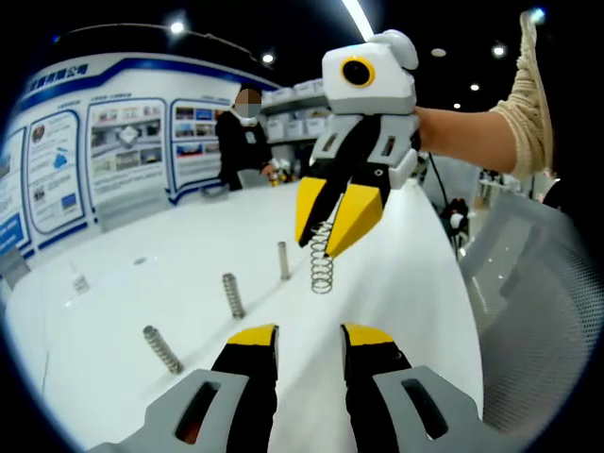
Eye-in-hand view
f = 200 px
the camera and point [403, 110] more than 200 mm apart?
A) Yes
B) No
B) No
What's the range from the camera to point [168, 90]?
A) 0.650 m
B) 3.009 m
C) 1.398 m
C) 1.398 m
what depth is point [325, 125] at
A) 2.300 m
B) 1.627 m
A) 2.300 m
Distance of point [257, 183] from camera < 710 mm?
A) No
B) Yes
A) No
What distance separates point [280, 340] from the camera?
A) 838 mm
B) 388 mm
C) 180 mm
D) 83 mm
C) 180 mm
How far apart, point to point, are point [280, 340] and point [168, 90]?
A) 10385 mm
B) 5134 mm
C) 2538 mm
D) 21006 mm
C) 2538 mm
